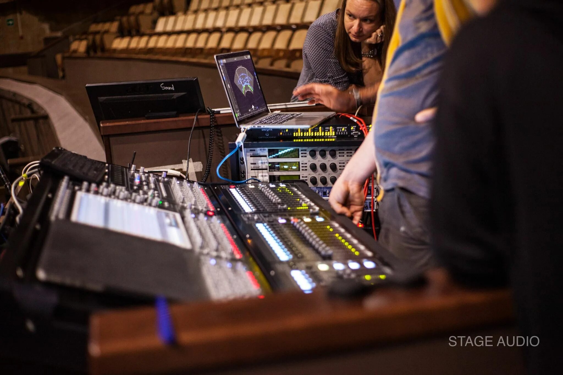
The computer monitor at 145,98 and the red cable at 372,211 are 106.6cm apart.
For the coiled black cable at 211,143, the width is 1.4cm.
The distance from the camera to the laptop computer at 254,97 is 314.0cm.
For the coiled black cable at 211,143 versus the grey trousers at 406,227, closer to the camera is the grey trousers.
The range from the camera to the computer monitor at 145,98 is 309.5cm.
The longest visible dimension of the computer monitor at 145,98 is 44.7cm.
